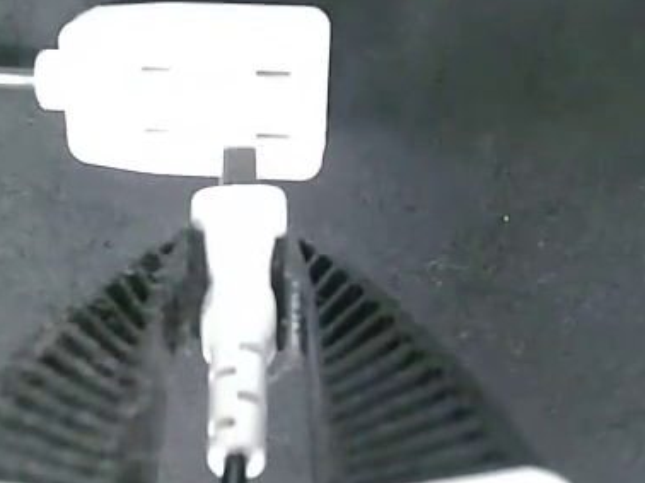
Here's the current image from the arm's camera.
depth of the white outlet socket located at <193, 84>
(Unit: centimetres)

14.5 centimetres

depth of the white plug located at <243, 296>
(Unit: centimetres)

12.3 centimetres

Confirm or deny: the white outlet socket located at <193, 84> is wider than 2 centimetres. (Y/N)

Y

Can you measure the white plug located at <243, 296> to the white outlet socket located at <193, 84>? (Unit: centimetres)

4.4 centimetres

